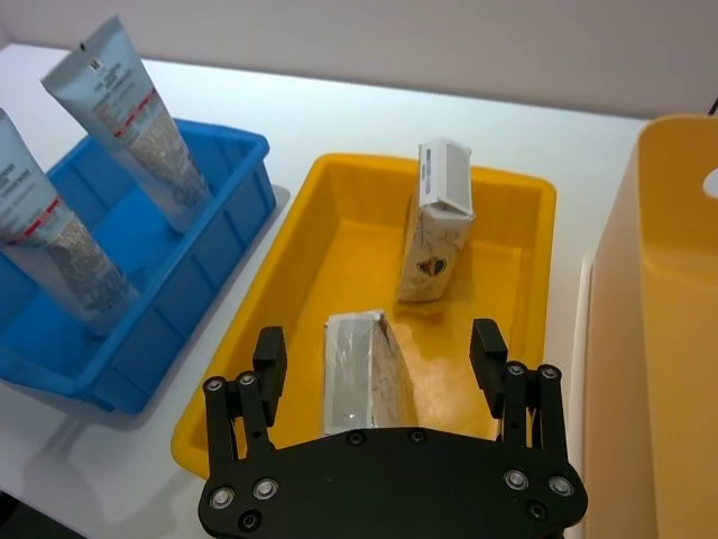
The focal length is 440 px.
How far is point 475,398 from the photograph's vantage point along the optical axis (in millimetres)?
293

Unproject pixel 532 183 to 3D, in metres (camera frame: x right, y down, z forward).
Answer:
(0.120, -0.060, 0.308)

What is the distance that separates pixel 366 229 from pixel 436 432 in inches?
10.93

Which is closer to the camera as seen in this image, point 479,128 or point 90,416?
point 90,416

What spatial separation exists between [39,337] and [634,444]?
41.8 cm

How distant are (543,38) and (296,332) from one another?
14.23 inches

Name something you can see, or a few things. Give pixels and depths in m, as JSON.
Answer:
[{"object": "blue bin", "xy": [242, 170], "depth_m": 0.350}, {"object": "large yellow bin", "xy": [664, 281], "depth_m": 0.327}]

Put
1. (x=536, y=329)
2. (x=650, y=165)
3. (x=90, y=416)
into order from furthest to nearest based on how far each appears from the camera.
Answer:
1. (x=90, y=416)
2. (x=650, y=165)
3. (x=536, y=329)

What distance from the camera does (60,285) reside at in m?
0.299

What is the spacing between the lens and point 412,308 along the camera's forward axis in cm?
33.5

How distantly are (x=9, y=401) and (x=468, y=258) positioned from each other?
37.4cm

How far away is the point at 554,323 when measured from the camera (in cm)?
32.3

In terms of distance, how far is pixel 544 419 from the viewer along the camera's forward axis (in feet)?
0.458

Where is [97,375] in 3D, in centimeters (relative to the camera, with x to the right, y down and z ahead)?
(-15.5, 6.2, 25.6)

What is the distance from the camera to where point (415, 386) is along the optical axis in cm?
30.1

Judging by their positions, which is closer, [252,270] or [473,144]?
[252,270]

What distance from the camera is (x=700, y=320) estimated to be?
307mm

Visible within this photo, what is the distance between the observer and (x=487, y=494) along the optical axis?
4.10 inches
